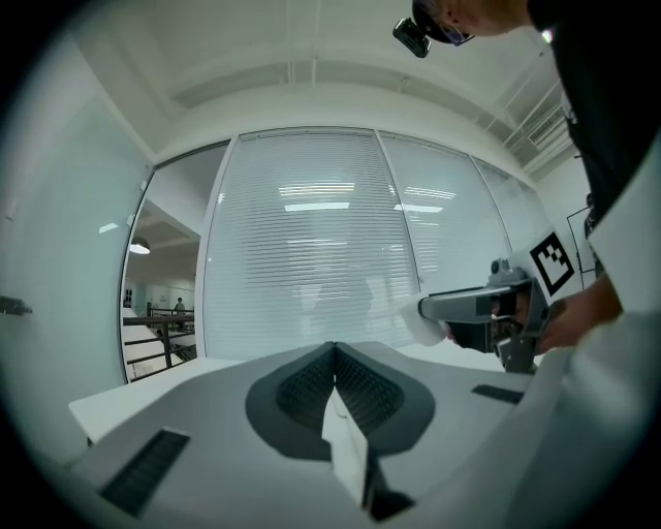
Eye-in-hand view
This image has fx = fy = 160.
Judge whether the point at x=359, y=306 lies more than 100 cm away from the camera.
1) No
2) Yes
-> 1
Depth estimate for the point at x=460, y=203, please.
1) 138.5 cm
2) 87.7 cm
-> 2
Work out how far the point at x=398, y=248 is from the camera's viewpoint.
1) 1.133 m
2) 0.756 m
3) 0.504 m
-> 2
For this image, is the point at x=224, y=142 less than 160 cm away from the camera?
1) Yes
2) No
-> 1
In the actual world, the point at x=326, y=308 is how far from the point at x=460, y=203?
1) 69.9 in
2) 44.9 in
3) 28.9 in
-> 2
